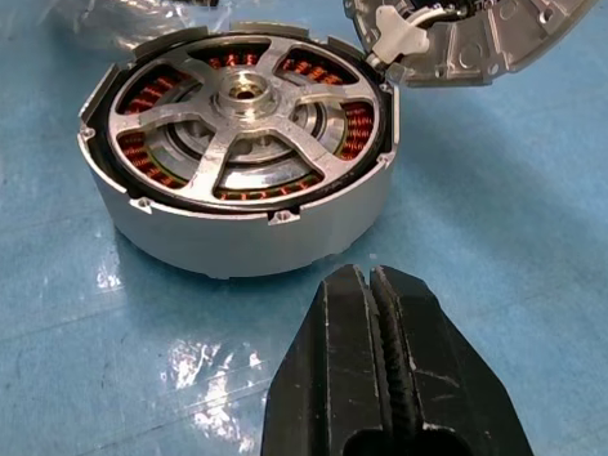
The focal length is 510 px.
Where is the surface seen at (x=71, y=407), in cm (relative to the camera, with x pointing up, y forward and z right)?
(-4.6, 13.0, -6.0)

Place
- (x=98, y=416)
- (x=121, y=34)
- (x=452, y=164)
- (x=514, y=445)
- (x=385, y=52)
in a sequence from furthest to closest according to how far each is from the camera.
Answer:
(x=121, y=34), (x=452, y=164), (x=385, y=52), (x=98, y=416), (x=514, y=445)

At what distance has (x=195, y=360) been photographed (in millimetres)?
140

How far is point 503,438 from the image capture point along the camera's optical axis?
60 mm

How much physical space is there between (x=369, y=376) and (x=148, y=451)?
83mm

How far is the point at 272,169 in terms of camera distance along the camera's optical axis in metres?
0.142

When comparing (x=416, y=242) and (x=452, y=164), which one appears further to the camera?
(x=452, y=164)

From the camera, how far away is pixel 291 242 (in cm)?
13.5

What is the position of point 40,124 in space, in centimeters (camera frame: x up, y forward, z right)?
(4.1, 20.3, -10.5)

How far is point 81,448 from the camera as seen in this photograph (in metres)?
0.124

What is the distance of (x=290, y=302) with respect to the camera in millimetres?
153

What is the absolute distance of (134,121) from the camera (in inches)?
5.88

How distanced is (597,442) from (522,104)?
0.144 meters

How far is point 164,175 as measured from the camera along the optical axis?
0.140m

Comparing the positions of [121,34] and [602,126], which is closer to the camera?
[602,126]

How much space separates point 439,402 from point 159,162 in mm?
106

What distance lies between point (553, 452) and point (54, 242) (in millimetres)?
157
